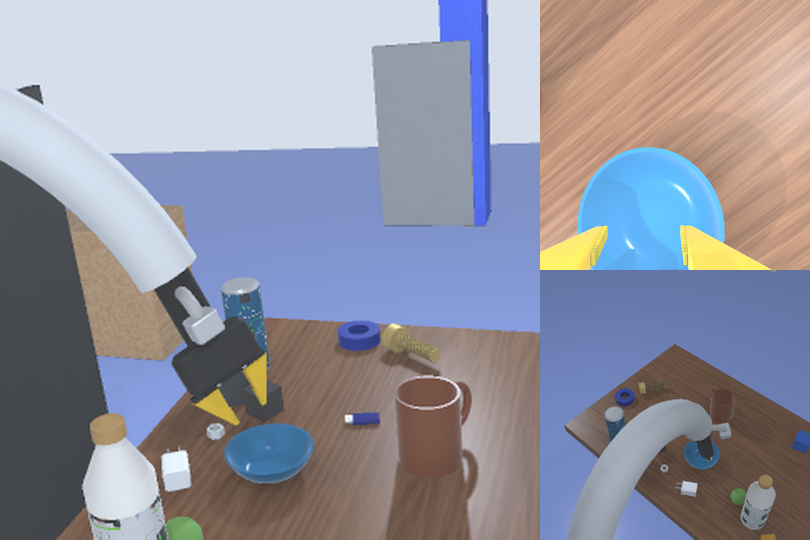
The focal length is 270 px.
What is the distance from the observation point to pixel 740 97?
204 millimetres

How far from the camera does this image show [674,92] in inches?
8.55

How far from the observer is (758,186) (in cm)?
19.2

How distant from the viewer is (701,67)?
215 millimetres

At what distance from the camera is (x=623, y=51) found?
234 millimetres

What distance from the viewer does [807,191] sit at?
184 millimetres

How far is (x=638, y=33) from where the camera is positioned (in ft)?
0.765

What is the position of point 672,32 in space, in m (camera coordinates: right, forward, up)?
(-0.002, 0.225, 0.085)

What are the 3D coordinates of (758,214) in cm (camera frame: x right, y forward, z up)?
(5.7, 18.9, -5.4)

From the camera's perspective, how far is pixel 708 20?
21.9 centimetres

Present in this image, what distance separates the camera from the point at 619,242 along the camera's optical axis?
0.663 feet

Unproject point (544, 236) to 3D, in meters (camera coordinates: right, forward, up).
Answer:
(-0.111, 0.228, -0.087)

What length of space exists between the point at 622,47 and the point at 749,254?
0.622 ft
